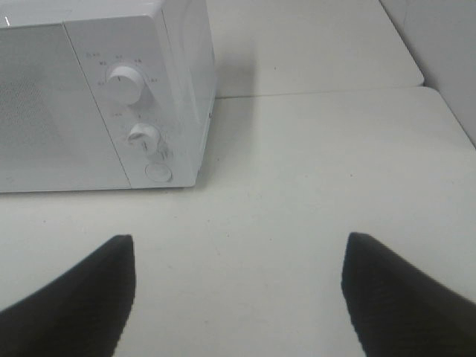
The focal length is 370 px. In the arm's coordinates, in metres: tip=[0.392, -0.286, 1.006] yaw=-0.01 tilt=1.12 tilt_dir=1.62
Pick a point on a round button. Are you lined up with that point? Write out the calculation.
Round button: at (158, 172)
Where the gripper would land, going straight down: below the image
Gap right in the image ~ -0.130 m
Gap up in the image ~ 0.277 m
Image right, in the arm's axes = (cos(yaw), sin(yaw)) = (cos(-0.01), sin(-0.01)) = (1.000, -0.010)
Image up, in the arm's axes = (-sin(yaw), cos(yaw)) = (0.010, 1.000)
Move = gap right * image right + gap up * image up = -0.130 * (1.000, -0.010) + 0.277 * (0.010, 1.000) = (-0.127, 0.278) m
New position = tip + move = (0.392, -0.286) + (-0.127, 0.278) = (0.265, -0.008) m
Distance to move = sqrt((-0.127)**2 + 0.278**2) = 0.306 m
Lined up (within 0.02 m)? 0.306 >= 0.02, so no
